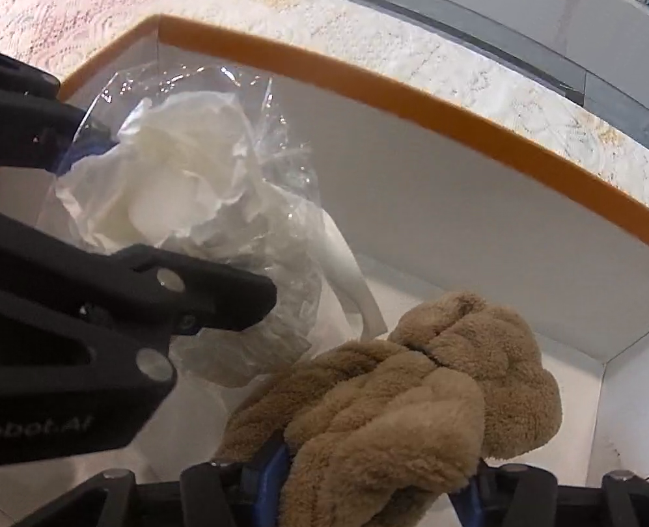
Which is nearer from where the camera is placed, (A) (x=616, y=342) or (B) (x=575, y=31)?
(A) (x=616, y=342)

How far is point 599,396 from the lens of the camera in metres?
0.238

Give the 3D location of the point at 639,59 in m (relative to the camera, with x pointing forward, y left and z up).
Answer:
(1.182, -0.935, 0.669)

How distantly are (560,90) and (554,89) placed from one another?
22 millimetres

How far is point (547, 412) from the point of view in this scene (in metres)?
0.121

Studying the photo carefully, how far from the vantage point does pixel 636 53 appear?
1.173m

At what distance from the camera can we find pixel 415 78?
0.389 m

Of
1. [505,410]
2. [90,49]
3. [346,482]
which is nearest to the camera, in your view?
[346,482]

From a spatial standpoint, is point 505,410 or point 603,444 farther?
point 603,444

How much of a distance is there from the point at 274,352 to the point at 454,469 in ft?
0.224

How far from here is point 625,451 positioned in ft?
0.626

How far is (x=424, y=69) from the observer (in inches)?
15.75

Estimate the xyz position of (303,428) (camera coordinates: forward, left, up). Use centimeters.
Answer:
(11.8, 0.6, -4.1)

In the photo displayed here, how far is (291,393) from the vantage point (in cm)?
13.5

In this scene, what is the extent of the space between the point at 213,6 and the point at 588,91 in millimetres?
1247

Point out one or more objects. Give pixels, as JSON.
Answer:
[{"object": "brown plush twist", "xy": [411, 410]}]

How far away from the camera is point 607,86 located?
1299 mm

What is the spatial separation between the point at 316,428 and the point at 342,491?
2.1 centimetres
